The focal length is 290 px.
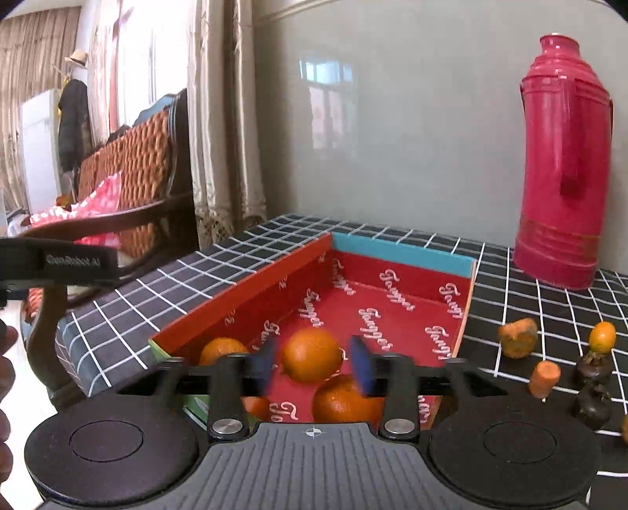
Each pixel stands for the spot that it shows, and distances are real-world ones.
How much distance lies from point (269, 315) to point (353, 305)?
8.8 cm

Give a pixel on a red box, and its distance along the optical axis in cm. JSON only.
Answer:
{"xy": [400, 251], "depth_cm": 29.5}

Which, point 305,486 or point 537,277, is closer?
point 305,486

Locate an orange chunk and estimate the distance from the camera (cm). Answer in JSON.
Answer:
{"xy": [518, 337], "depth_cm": 18.8}

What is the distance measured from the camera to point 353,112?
0.531m

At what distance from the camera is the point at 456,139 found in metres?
0.435

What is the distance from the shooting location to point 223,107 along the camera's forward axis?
57.4 centimetres

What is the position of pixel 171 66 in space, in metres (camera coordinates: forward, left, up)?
(0.932, 0.608, 0.888)

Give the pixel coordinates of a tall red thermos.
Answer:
[565, 165]

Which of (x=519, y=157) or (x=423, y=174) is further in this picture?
(x=423, y=174)

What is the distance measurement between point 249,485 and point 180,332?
0.545ft

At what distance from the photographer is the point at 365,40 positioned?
0.449 m

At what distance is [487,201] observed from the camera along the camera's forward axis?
44.0 centimetres

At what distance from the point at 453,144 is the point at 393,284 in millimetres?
316

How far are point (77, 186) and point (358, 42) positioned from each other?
2075 millimetres

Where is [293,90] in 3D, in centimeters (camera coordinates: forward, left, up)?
(58.7, 4.3, 42.2)

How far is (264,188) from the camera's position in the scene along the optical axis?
28.88 inches

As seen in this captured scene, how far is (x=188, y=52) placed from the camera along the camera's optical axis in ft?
1.753

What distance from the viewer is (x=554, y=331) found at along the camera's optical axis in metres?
0.219

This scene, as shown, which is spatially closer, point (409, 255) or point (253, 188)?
point (409, 255)

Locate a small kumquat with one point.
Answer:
(603,337)
